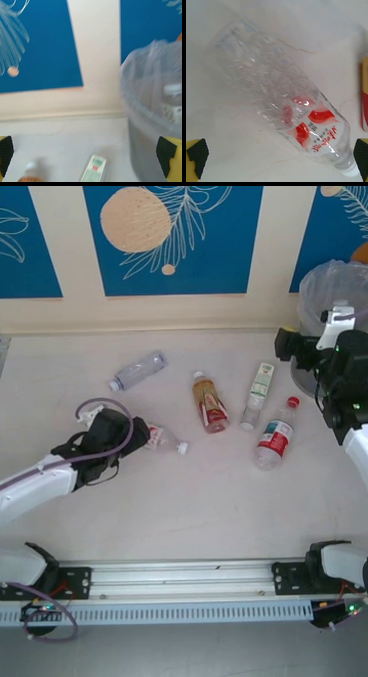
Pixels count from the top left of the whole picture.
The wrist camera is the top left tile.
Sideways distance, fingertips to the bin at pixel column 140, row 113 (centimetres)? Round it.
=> right 8
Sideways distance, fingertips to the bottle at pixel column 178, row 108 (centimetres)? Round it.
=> right 21
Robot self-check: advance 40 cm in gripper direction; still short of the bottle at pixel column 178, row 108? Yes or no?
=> no
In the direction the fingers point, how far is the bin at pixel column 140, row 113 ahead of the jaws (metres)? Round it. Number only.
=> 0.10
